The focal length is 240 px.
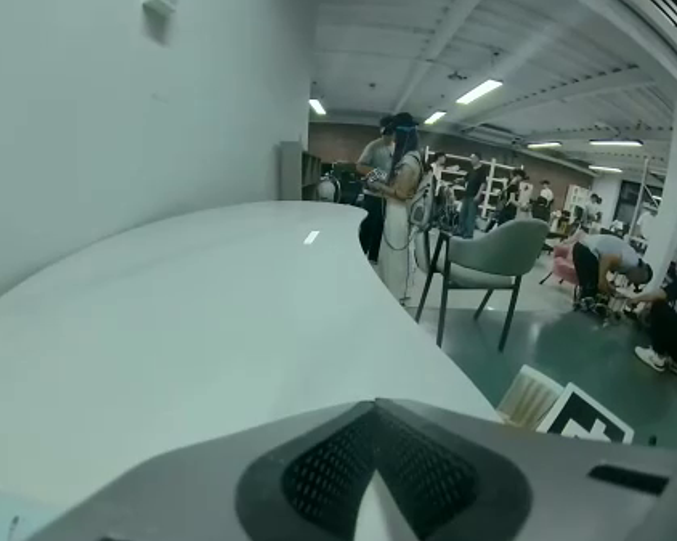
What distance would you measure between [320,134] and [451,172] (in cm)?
290.6

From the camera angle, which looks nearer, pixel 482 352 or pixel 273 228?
pixel 273 228

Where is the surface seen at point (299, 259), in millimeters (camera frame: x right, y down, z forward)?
(-55, -16, 337)

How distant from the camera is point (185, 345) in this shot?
16.6 cm

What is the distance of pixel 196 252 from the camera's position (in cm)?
34.9

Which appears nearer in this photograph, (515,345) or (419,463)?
(419,463)

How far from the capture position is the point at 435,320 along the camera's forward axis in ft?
4.925

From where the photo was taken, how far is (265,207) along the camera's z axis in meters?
0.743

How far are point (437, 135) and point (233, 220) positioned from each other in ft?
17.196

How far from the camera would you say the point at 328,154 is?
16.587 ft

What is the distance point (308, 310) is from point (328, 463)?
0.154 meters

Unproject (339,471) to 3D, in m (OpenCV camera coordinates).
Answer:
(-0.002, 0.074, 0.074)

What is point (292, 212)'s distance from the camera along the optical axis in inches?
26.45

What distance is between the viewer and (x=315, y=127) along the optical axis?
4942mm

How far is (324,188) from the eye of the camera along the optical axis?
1.830 metres

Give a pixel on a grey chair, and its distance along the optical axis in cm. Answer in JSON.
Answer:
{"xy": [494, 260], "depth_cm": 90.0}

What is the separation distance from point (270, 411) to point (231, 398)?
0.026m

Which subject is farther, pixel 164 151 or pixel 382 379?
pixel 164 151
